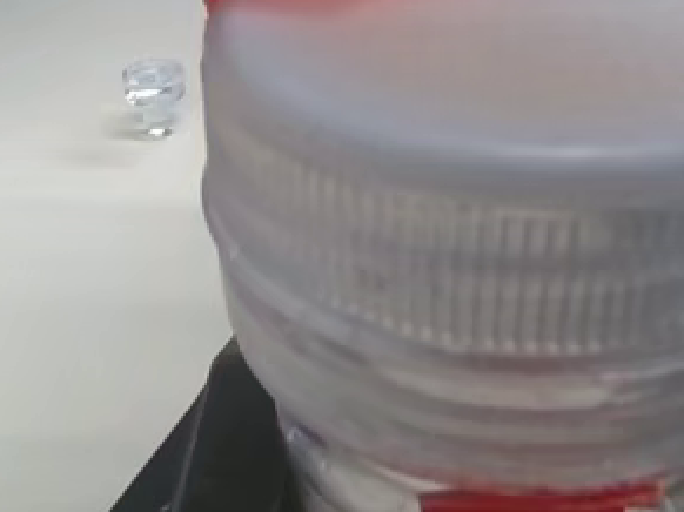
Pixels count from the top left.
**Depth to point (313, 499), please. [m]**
Around 0.062 meters

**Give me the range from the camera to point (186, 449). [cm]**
Around 6.5 centimeters

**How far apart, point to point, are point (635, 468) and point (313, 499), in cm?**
Around 2.1 centimeters

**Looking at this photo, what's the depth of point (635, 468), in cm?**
Around 5.4 centimeters

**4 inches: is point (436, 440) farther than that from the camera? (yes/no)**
No

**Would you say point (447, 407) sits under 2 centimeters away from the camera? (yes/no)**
No

